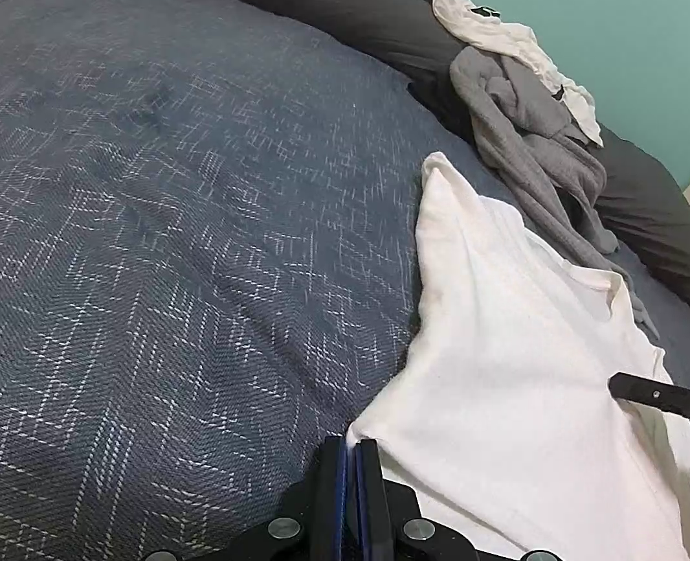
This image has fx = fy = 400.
Can you tell how far the point at column 188, row 195 is from the camera?

146 millimeters

quick q: the point at column 228, row 503 under 50 millimeters from the cam? (yes/no)

No

Is the distance from the camera to the point at column 141, row 216 greater than the distance to the point at column 448, row 81? (yes/no)

No

I wonder if the point at column 305, row 470 is further away from the camera than the point at column 641, row 558. (yes/no)

No

Say the depth of the point at column 681, row 286.

789 millimeters

How far is the point at column 188, row 195 located from the point at column 681, row 286?

1155 millimeters

